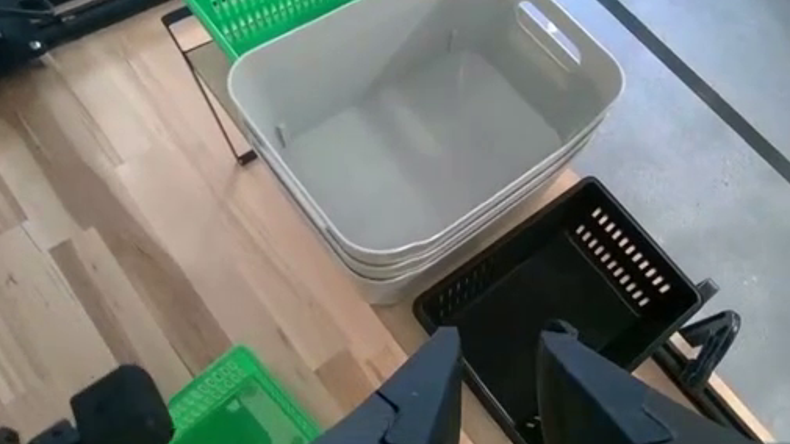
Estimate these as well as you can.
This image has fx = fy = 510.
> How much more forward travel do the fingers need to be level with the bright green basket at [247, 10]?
34.8 centimetres
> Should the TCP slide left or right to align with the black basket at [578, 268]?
right
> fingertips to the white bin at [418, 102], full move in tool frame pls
3.6 centimetres to the left, 3.4 centimetres up and 29.1 centimetres forward
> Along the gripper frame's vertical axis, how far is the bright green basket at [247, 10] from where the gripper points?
10.2 centimetres up
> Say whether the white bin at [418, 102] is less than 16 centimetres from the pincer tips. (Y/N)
N
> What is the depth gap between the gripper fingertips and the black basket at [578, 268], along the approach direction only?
25.4 centimetres
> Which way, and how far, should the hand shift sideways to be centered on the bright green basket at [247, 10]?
17.3 centimetres to the left
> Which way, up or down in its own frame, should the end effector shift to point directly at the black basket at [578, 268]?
down
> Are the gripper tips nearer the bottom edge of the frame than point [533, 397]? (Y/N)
N
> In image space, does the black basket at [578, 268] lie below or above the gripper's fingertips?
above
